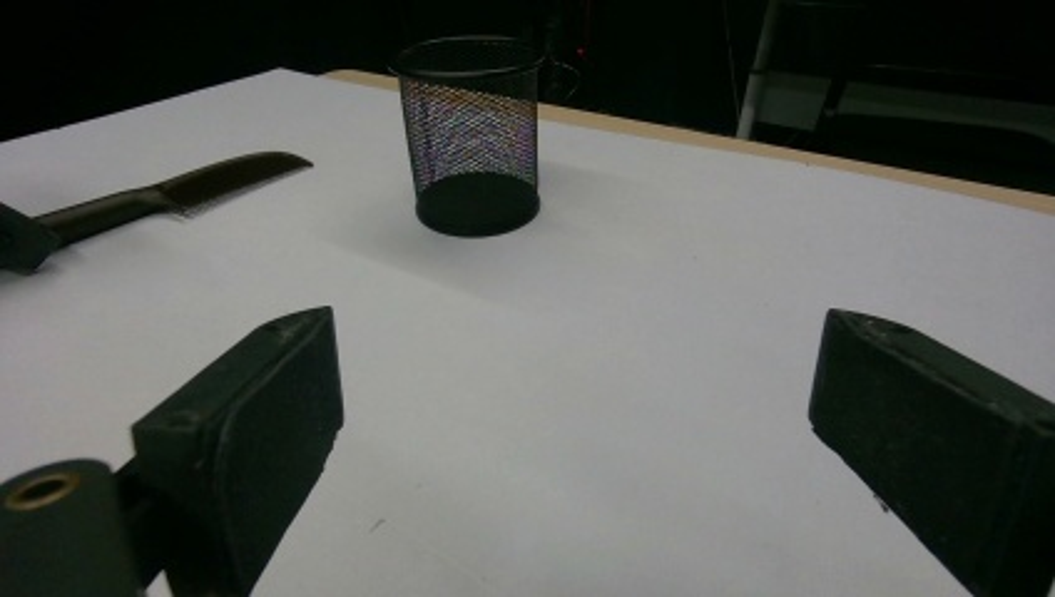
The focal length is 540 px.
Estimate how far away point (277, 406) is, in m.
0.069
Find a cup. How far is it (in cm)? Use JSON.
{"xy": [466, 75], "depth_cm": 27.4}
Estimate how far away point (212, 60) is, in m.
1.294
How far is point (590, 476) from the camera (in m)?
0.200
